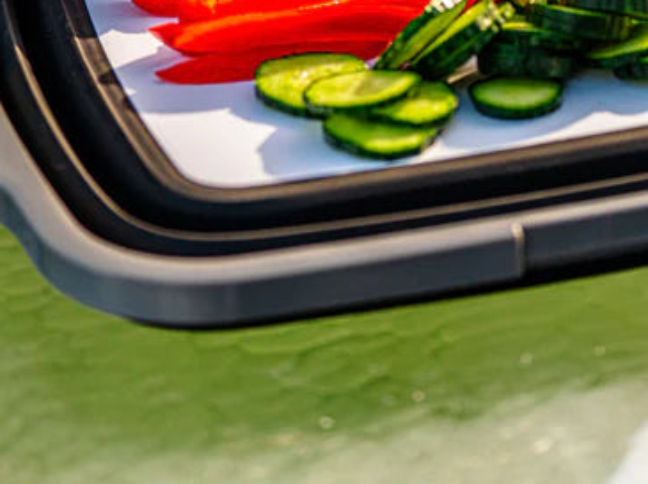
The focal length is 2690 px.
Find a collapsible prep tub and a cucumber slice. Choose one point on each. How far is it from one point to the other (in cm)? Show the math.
Collapsible prep tub: at (476, 194), depth ≈ 79.8 cm
Cucumber slice: at (357, 91), depth ≈ 82.6 cm
Offset in the image plane ≈ 4.7 cm
Depth offset = 82.6 - 79.8 = 2.8 cm
Total distance = √(offset in the image plane² + depth offset²) = √(4.7² + 2.8²) = 5.5 cm
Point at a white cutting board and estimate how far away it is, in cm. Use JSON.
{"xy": [592, 100], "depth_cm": 84.1}
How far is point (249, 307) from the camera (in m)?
0.753
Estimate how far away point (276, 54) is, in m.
0.870
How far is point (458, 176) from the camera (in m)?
0.798
